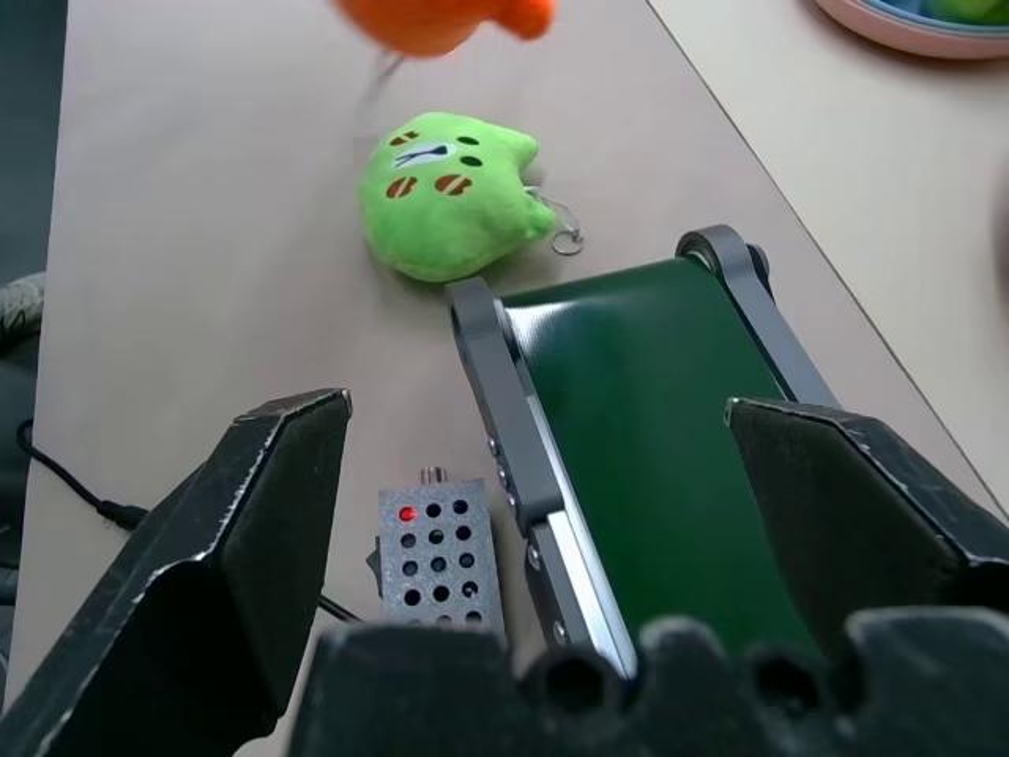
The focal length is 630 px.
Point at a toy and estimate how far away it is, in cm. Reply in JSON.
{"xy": [446, 204], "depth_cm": 27.5}
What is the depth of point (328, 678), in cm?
4.5
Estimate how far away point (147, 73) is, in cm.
38.6
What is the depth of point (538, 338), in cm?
21.7
